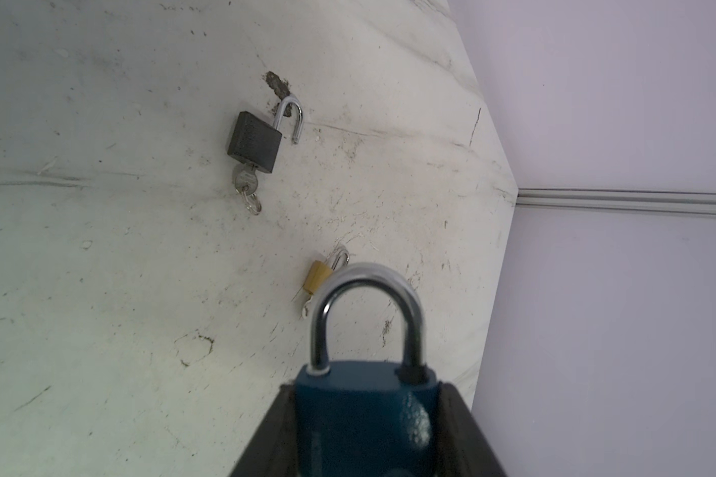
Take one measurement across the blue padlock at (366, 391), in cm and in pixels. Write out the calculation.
True size ≈ 3.5 cm
Edges: (295, 391), (438, 391)
Size in pixels = 438 − 295 = 143 px
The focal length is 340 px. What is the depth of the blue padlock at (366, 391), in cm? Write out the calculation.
Depth = focal length × true size ÷ size in pixels = 340 × 3.5 ÷ 143 = 8.3 cm
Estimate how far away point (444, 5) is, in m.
0.438
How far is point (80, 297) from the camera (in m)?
0.166
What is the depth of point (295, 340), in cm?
27.7
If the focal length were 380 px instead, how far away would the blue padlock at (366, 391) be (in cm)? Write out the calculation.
Depth = focal length × true size ÷ size in pixels = 380 × 3.5 ÷ 143 = 9.3 cm
